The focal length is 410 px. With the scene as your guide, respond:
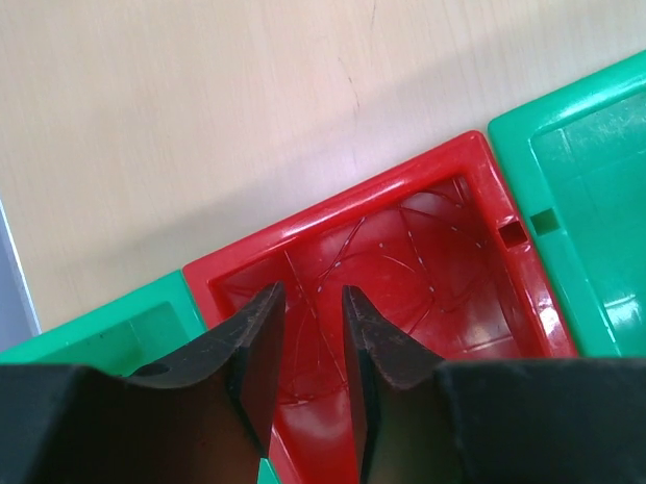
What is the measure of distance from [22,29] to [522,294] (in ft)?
1.053

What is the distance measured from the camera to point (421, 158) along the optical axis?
0.435 feet

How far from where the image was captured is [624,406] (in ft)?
0.103

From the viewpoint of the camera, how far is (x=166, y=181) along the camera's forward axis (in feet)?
0.807

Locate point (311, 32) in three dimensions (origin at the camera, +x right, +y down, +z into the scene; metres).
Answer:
(-0.006, -0.108, 0.210)

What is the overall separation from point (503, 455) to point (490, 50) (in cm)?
20.1

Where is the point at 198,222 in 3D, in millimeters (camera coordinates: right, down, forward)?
(-74, -12, 244)

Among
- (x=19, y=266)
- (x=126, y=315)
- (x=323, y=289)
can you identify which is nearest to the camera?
(x=126, y=315)

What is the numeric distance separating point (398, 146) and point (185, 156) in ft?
0.404

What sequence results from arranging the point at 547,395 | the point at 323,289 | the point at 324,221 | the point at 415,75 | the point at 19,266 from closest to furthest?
the point at 547,395
the point at 324,221
the point at 415,75
the point at 323,289
the point at 19,266

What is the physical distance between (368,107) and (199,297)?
0.124 m

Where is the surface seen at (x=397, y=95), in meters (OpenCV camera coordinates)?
(0.037, -0.073, 0.203)

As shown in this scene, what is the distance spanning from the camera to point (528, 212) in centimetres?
12.4

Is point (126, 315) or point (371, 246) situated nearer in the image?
point (126, 315)

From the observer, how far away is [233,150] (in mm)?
231

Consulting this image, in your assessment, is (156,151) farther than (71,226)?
No

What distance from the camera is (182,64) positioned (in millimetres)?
232

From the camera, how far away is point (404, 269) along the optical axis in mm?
212

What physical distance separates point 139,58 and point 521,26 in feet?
0.674

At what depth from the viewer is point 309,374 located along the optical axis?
0.232 m

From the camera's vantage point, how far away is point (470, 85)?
19.3 centimetres

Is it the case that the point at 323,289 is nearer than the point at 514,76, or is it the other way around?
the point at 514,76

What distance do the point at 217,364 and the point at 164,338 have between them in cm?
20.7
